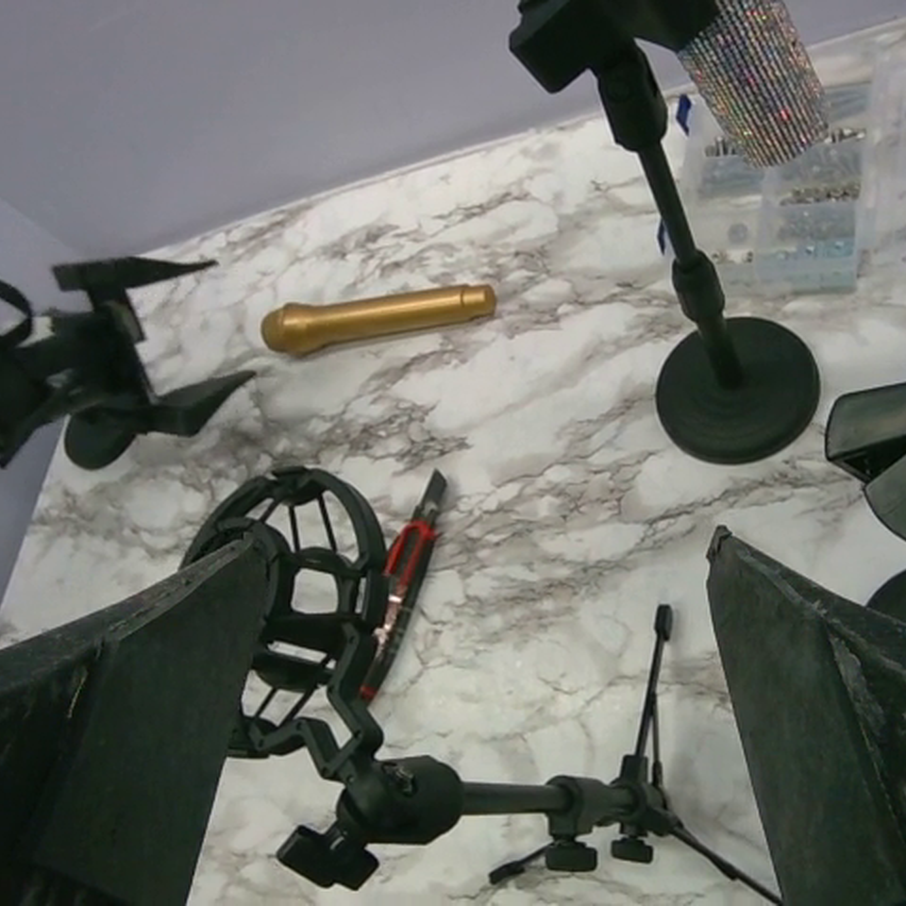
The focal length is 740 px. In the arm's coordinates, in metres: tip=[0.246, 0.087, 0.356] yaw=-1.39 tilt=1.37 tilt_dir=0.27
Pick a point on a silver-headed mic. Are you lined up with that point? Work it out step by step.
Silver-headed mic: pixel (746, 61)
Going straight down, the gripper lands at: (753, 737)
Error right in the picture ~ 0.072 m
Error up in the picture ~ 0.192 m
Picture right, in the arm's axes = (cos(yaw), sin(yaw)) = (cos(-1.39), sin(-1.39)) = (0.180, -0.984)
Picture up, in the arm's axes = (-sin(yaw), cos(yaw)) = (0.984, 0.180)
Move = error right * picture right + error up * picture up = 0.072 * (0.180, -0.984) + 0.192 * (0.984, 0.180) = (0.202, -0.036) m
New position = tip + move = (0.246, 0.087) + (0.202, -0.036) = (0.448, 0.051) m
Distance to move = sqrt(0.202**2 + (-0.036)**2) = 0.205 m
Lined up (within 0.02 m)? 0.205 >= 0.02, so no
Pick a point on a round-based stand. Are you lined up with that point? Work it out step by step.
Round-based stand: pixel (729, 425)
Going straight down, the gripper lands at: (753, 737)
Error right in the picture ~ 0.017 m (as if seen from straight overhead; perspective puts the point's pixel left of the landing spot)
Error up in the picture ~ 0.194 m
Picture right, in the arm's axes = (cos(yaw), sin(yaw)) = (cos(-1.39), sin(-1.39)) = (0.180, -0.984)
Picture up, in the arm's axes = (-sin(yaw), cos(yaw)) = (0.984, 0.180)
Move = error right * picture right + error up * picture up = 0.017 * (0.180, -0.984) + 0.194 * (0.984, 0.180) = (0.194, 0.018) m
New position = tip + move = (0.246, 0.087) + (0.194, 0.018) = (0.440, 0.105) m
Distance to move = sqrt(0.194**2 + 0.018**2) = 0.195 m
Lined up (within 0.02 m)? 0.195 >= 0.02, so no
